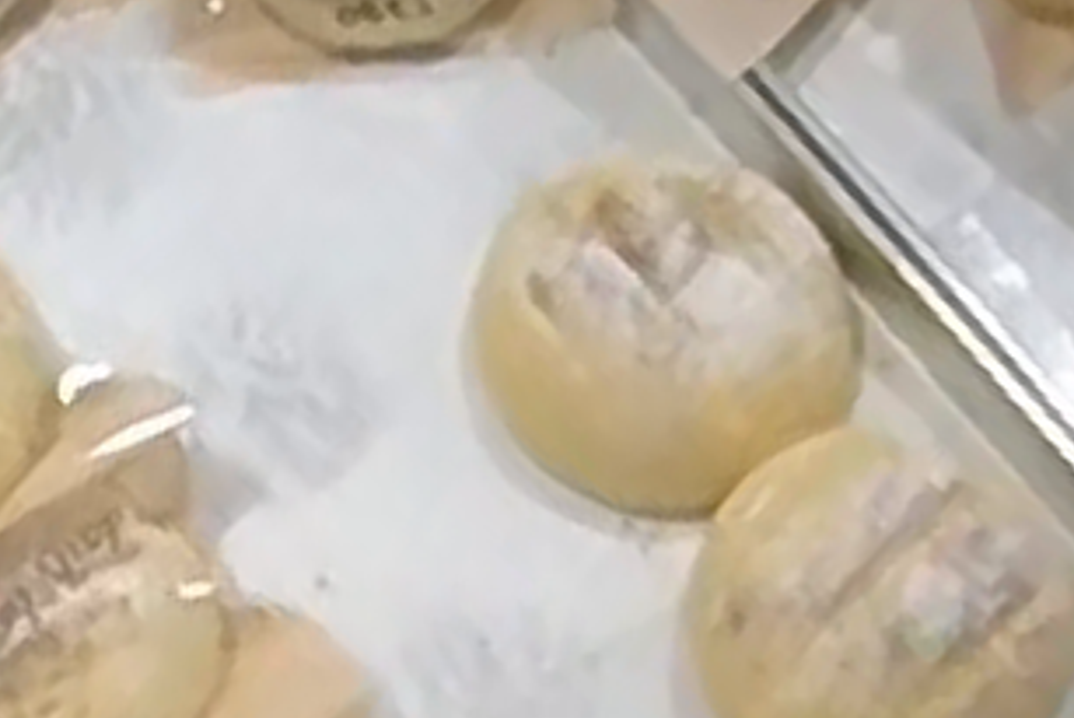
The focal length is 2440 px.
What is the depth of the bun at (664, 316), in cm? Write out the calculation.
Edge pixels: (469, 336), (861, 336)
Real span ~ 10.5 cm
Span in the image = 861 - 469 = 392 px
Depth = focal length * real span / span in the image = 2440 * 10.5 / 392 = 65.4 cm
